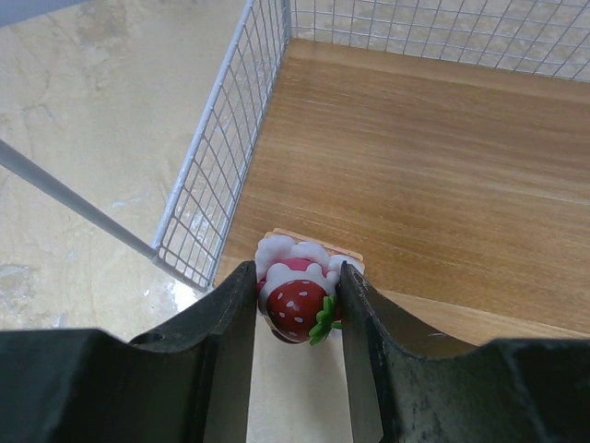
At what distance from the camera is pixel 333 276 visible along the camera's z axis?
0.145 meters

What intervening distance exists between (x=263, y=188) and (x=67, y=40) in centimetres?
21.8

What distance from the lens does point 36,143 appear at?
25.8 cm

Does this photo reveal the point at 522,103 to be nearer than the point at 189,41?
Yes

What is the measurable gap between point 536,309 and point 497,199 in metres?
0.067

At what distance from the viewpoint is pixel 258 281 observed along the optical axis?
14.3cm

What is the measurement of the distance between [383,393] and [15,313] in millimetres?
243

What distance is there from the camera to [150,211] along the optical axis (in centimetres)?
23.7

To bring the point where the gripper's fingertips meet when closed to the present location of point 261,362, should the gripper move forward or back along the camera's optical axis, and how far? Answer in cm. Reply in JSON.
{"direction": "forward", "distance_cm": 5.4}

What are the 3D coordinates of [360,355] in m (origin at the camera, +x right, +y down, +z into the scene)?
(0.015, 0.033, 0.094)

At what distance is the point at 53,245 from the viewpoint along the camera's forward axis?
9.14 inches

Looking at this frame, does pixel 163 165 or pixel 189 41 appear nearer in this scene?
pixel 163 165

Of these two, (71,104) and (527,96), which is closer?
(527,96)

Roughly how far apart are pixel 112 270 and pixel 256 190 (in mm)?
103

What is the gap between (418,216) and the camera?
0.218m

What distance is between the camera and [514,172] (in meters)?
0.225

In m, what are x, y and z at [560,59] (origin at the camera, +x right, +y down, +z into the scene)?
(0.172, -0.112, 0.239)

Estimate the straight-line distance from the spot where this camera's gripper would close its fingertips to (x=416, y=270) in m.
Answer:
0.088

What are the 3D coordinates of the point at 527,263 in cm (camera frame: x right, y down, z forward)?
(12.9, 2.1, 20.5)

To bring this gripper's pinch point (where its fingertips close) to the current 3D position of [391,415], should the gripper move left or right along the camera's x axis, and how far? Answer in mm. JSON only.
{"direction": "right", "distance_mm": 17}

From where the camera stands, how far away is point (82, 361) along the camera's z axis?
0.114ft

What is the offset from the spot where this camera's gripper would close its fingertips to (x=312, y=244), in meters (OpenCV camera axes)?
(0.006, -0.011, 0.006)

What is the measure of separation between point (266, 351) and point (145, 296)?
8.1 centimetres

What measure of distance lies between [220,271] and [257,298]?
86 mm

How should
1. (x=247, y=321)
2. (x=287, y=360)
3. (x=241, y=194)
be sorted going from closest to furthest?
1. (x=247, y=321)
2. (x=287, y=360)
3. (x=241, y=194)

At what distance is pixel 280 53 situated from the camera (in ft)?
0.858

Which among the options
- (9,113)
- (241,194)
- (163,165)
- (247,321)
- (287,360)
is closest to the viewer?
(247,321)
